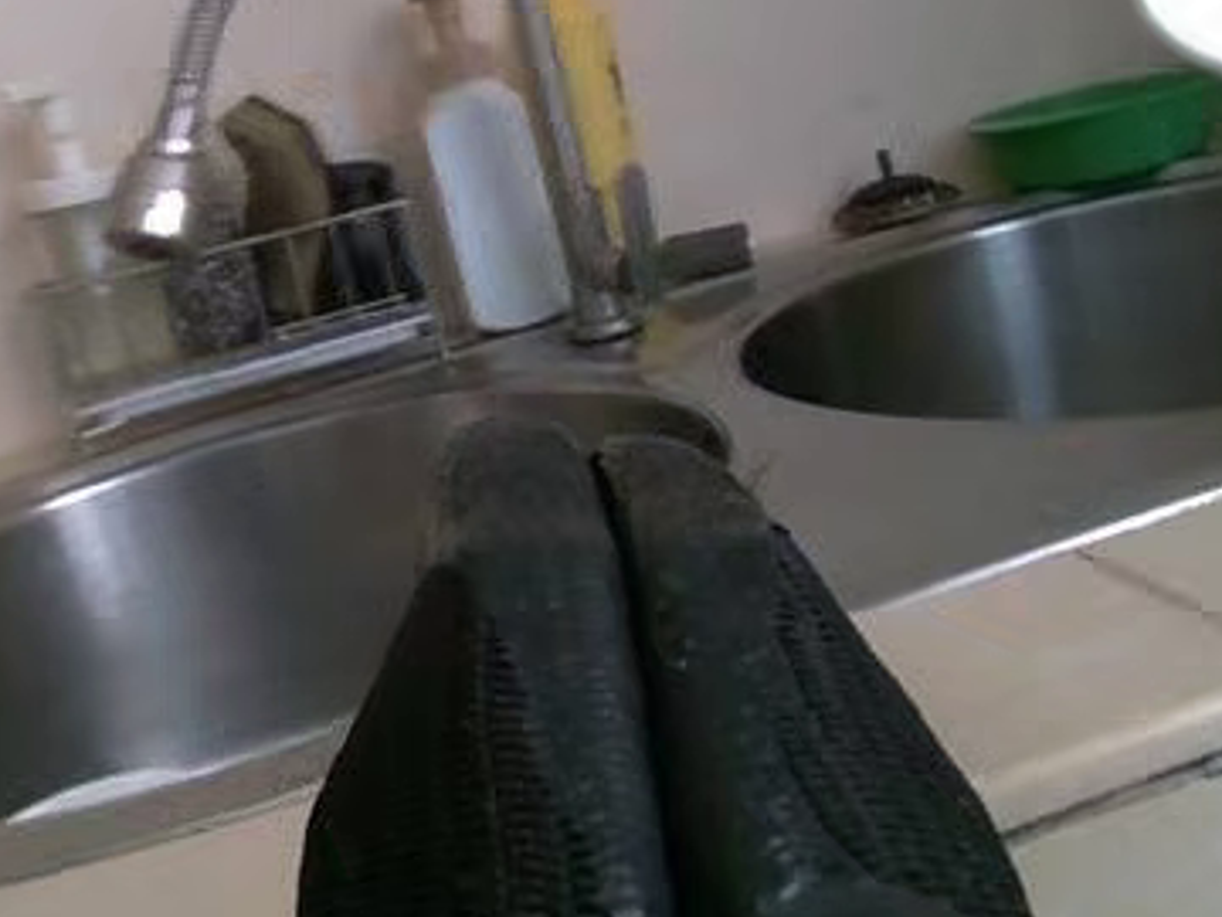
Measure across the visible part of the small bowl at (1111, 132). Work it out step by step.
True span ≈ 12.4 cm
Opposite edges: (988, 155), (1221, 113)
Apparent span = √((1221 − 988)² + (155 − 113)²) = 237 px
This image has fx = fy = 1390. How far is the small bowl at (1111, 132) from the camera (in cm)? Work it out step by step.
Distance = focal length × true span ÷ apparent span = 1390 × 12.4 ÷ 237 = 72.7 cm
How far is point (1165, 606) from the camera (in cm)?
26.7
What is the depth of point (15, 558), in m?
0.609
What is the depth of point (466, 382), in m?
0.669
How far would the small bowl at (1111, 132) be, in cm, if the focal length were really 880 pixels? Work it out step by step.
Distance = focal length × true span ÷ apparent span = 880 × 12.4 ÷ 237 = 46.0 cm
